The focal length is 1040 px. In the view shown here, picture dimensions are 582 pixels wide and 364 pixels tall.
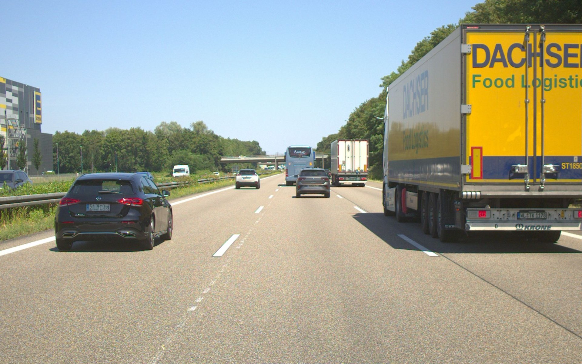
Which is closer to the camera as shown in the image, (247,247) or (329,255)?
(329,255)

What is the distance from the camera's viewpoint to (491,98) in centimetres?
1664

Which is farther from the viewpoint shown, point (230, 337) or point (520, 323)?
point (520, 323)

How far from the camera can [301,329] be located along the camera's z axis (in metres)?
10.0

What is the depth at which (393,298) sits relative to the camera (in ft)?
40.0

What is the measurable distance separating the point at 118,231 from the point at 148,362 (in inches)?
345

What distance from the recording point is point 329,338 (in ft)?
30.7

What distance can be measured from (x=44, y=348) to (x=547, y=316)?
5.06 meters

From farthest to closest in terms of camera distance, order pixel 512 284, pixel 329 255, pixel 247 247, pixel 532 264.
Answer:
pixel 247 247
pixel 329 255
pixel 532 264
pixel 512 284

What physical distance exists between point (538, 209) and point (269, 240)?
5.53 metres

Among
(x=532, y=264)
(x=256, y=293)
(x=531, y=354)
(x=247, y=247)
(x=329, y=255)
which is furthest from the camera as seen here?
(x=247, y=247)

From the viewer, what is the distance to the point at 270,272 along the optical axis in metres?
15.2

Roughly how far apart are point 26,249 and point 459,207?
26.8 ft

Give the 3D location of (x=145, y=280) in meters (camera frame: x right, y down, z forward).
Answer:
(-1.97, 1.39, 14.22)

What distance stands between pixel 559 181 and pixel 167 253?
7.04 m

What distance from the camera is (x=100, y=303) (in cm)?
1175

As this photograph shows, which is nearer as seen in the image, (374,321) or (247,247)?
(374,321)

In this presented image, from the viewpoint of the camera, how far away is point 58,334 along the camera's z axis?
31.5ft

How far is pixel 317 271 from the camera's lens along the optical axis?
15.4m

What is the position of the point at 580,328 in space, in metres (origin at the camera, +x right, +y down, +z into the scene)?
(2.77, 1.42, 9.89)

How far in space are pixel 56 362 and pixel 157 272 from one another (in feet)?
23.1

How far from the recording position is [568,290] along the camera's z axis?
1294cm

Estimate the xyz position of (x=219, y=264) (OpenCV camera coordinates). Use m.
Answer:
(-1.11, 1.35, 16.53)
